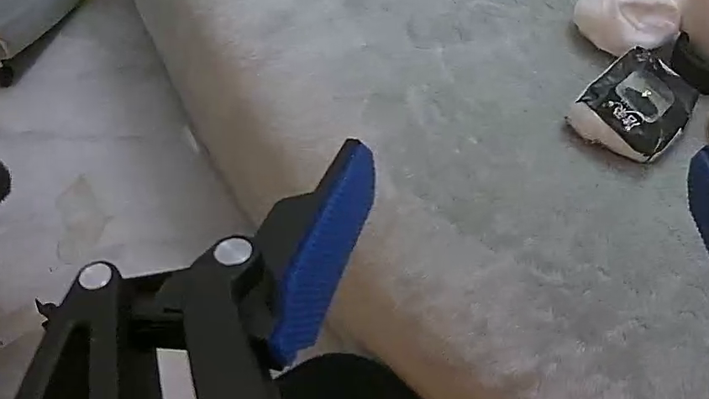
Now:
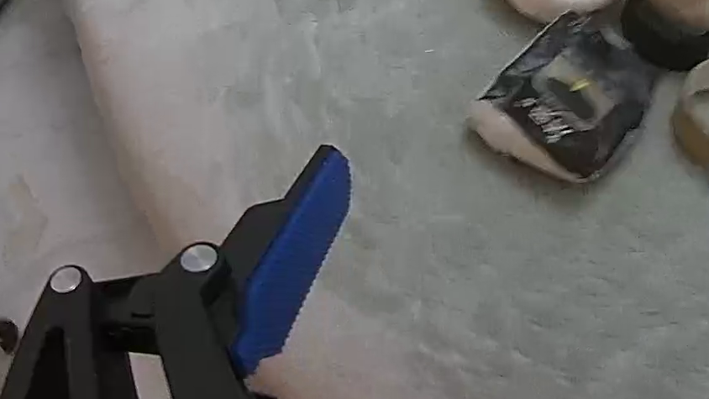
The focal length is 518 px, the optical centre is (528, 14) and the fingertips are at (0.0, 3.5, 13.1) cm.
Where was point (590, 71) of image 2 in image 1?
[653, 85]
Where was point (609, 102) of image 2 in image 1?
[667, 105]
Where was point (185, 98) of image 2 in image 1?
[338, 99]
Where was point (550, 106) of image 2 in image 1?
[626, 107]
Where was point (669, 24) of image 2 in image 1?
[705, 60]
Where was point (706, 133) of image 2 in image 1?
out of view
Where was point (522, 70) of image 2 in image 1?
[605, 84]
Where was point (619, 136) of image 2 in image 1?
[672, 132]
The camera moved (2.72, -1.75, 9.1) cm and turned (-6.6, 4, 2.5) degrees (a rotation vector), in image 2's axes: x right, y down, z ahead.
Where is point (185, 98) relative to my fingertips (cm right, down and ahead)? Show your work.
Same point in image 1: (338, 99)
Lens distortion: too large to triangulate
Estimated depth: about 20.9 cm
Right of the camera: about -16.7 cm
Down from the camera: about 4.1 cm
From the fingertips = (right, down, depth) - fingertips = (-16.7, 4.1, 20.9) - (0.0, 3.5, 13.1) = (-16.7, 0.6, 7.8) cm
Between the fingers? no
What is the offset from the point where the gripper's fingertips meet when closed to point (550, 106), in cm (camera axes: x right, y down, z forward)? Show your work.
Same point in image 1: (626, 107)
Lens distortion: small
With the camera's turn undone = (626, 107) rotated by (6.6, -4, -2.5) degrees = (590, 42)
Disparity in y = 42 - 106 = -64 px
Pixels from centre = 42 - 14 = 28 px
Depth = (focal length * move down - pixels from centre * move ahead) / disparity = (518 * (-1.75) - 28 * 9.1) / (-64) = (-906.5 - 254.8) / (-64) = -1161.3 / (-64) = 18.1 cm
Right of the camera = (x - centre x) * depth / focal length = (550 - 528) * 18.1 / 518 = 0.8 cm
Down from the camera = (y - centre y) * depth / focal length = (106 - 14) * 18.1 / 518 = 3.2 cm
From the fingertips = (right, down, depth) - fingertips = (0.8, 3.2, 18.1) - (0.0, 3.5, 13.1) = (0.8, -0.3, 5.0) cm
Between the fingers? no
